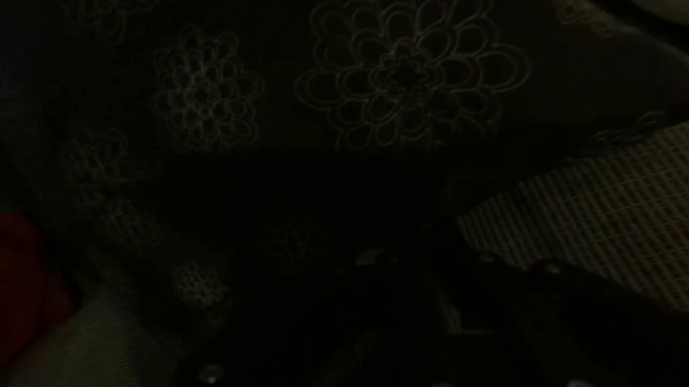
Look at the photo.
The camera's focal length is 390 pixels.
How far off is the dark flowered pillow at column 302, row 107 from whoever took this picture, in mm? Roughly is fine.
196 millimetres
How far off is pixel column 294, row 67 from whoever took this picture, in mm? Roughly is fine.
193 millimetres
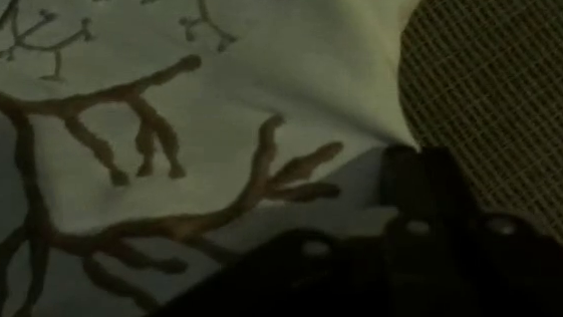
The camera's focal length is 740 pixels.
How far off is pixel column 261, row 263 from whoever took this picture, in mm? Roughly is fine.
118 millimetres
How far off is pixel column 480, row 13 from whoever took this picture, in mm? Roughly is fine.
383 millimetres
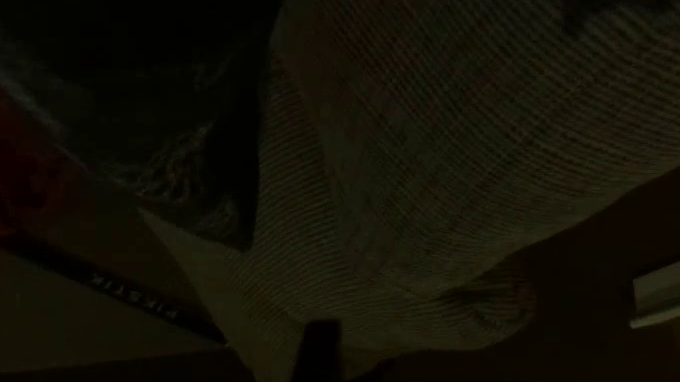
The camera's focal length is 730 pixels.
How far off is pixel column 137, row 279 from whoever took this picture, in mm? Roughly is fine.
1046 millimetres
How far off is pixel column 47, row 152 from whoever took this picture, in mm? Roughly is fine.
901 millimetres
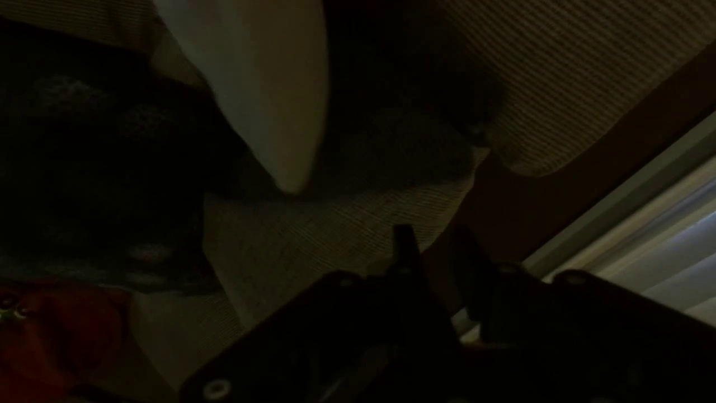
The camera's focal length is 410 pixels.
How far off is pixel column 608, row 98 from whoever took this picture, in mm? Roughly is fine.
335 millimetres
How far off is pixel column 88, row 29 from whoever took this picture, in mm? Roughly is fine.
525 millimetres
